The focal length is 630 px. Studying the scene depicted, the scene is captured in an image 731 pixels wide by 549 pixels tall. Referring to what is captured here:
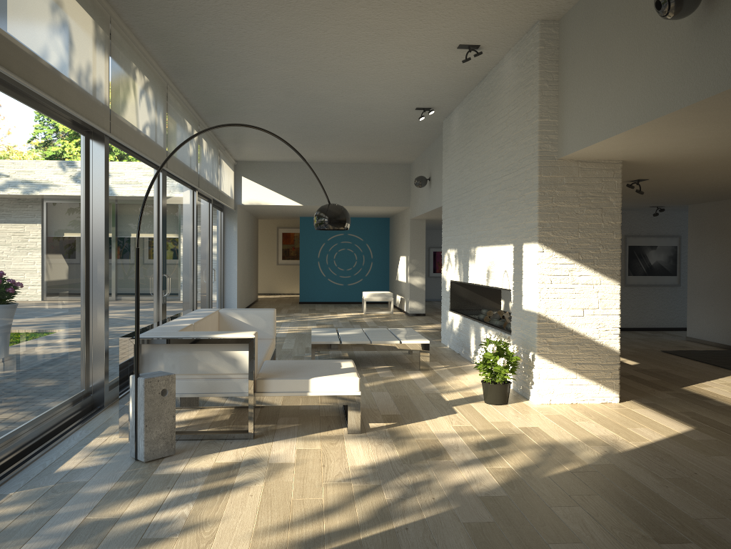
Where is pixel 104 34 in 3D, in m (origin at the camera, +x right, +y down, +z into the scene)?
(-1.94, -1.72, 4.70)

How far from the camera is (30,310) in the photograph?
3.84m

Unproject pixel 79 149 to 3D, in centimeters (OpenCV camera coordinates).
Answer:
(-209, -86, 464)

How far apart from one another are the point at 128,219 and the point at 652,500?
14.9 feet

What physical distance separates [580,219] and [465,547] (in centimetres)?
321

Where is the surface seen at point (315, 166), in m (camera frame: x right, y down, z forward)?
(-0.98, -1.97, 12.56)

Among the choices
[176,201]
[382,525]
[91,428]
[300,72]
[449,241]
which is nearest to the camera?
[382,525]

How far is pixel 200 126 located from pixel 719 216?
23.3ft

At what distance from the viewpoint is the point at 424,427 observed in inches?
171

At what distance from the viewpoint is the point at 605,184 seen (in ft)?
16.6

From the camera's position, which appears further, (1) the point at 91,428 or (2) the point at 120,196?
(2) the point at 120,196

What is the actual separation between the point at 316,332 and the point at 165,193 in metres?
2.26

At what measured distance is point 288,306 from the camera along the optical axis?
15.2m

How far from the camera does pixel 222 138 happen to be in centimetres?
1006

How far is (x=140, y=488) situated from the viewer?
3.16 meters

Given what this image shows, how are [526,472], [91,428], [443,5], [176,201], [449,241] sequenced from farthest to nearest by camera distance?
[449,241] → [176,201] → [443,5] → [91,428] → [526,472]

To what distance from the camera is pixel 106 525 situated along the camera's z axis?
2.72m

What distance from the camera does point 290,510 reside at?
2893 mm

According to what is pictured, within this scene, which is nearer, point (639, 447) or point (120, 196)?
point (639, 447)

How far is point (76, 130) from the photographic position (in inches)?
179

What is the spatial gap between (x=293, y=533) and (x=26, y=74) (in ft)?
9.05

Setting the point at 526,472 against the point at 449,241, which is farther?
the point at 449,241

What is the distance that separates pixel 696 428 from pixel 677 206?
5.86m
